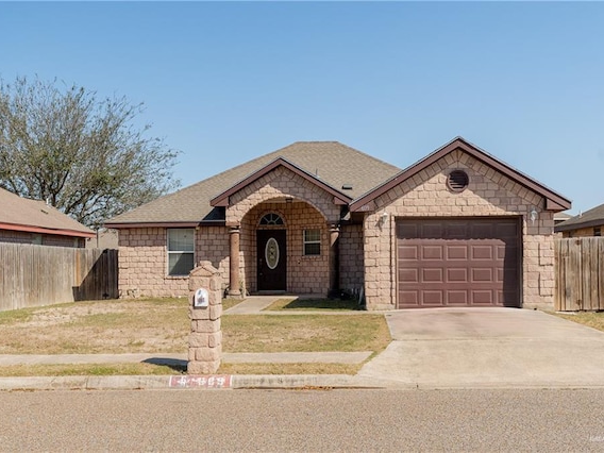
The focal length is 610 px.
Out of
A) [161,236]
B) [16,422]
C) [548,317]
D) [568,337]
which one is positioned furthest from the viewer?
[161,236]

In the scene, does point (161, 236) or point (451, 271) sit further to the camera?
point (161, 236)

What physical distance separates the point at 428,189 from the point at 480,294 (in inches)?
127

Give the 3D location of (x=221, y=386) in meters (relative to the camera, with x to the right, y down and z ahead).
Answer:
(-1.14, 2.27, 8.73)

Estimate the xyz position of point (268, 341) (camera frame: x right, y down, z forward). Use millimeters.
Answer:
(-657, 2265, 12049)

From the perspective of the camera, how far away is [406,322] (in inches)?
562

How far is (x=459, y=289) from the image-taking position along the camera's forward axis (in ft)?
55.8

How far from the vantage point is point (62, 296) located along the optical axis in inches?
937

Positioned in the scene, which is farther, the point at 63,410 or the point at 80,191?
the point at 80,191

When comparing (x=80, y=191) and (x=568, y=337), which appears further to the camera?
(x=80, y=191)

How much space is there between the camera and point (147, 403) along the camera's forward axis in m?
7.89

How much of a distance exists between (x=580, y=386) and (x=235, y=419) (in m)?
4.80

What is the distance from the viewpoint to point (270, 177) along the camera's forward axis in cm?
2131

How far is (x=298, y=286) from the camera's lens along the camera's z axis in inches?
915

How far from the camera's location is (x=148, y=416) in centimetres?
720

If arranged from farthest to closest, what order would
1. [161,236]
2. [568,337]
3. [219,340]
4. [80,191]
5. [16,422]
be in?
[80,191], [161,236], [568,337], [219,340], [16,422]

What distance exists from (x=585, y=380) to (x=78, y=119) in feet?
122

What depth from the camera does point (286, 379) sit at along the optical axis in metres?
8.72

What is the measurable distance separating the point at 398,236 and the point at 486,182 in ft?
9.32

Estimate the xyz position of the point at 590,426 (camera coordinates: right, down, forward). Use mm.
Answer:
(3057, 2122, 6450)

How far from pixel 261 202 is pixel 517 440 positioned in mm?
16078

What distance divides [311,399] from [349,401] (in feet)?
1.65

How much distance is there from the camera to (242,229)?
883 inches
